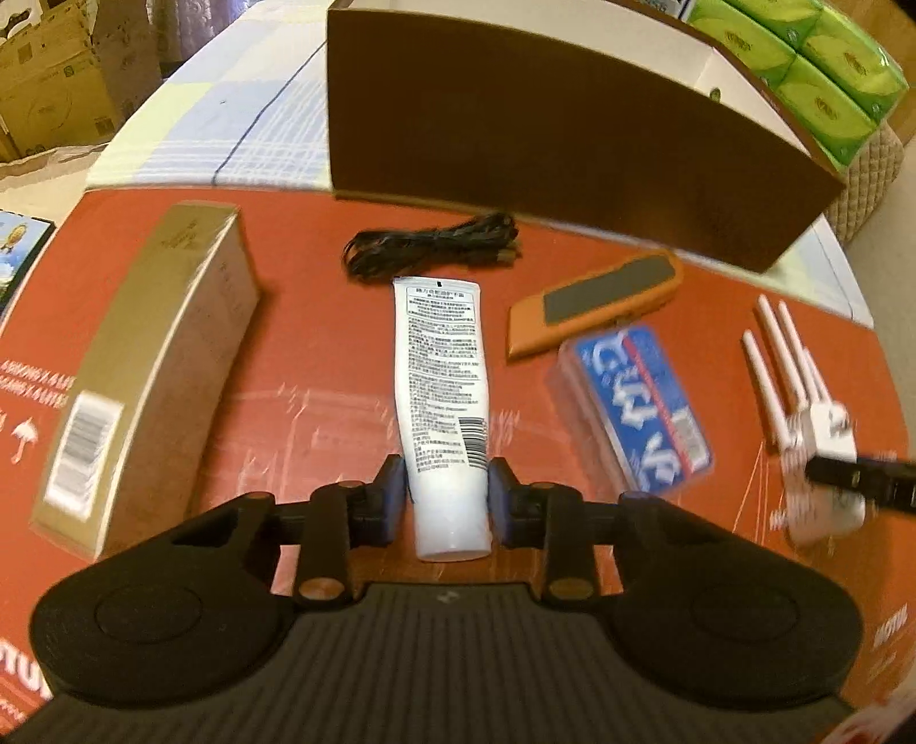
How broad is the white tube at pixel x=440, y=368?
The white tube at pixel x=440, y=368: about 3.4 cm.
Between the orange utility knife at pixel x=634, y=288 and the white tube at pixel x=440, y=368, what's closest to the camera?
The white tube is closest.
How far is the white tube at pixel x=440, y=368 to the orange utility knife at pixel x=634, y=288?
It's about 12.8 cm.
